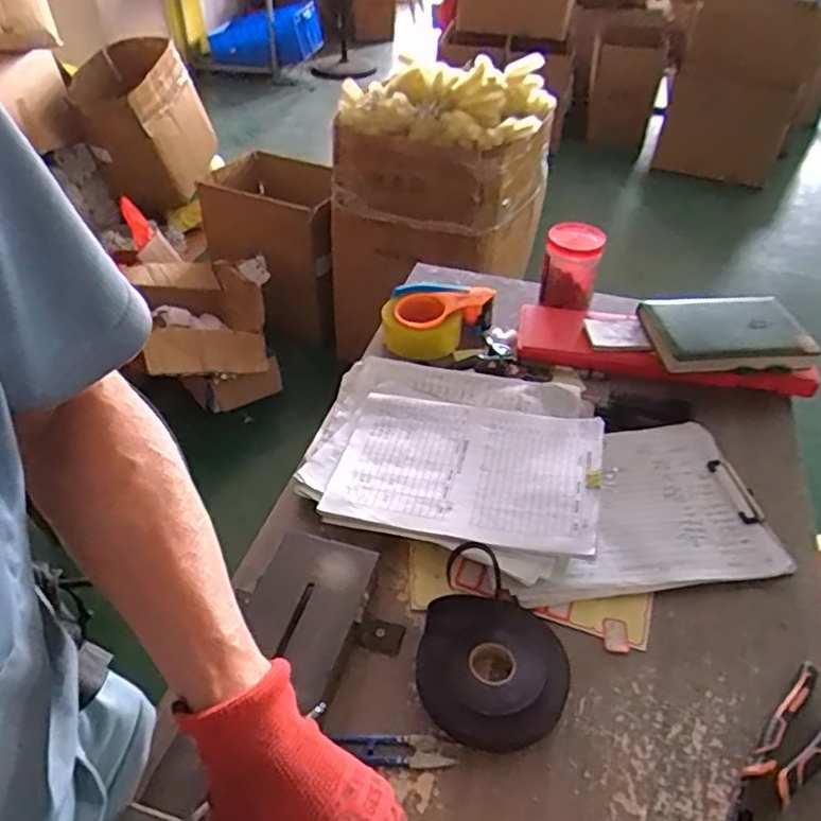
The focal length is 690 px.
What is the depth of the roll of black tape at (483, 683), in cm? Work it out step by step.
Edges: (492, 597), (492, 752)
Real size: about 14.4 cm
Size in the image = 752 - 597 = 155 px
Depth = focal length * real size / size in the image = 690 * 14.4 / 155 = 64.1 cm
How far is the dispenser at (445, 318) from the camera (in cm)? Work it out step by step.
Edges: (381, 323), (490, 323)
Real size: about 16.6 cm
Size in the image = 490 - 381 = 109 px
Depth = focal length * real size / size in the image = 690 * 16.6 / 109 = 105.1 cm
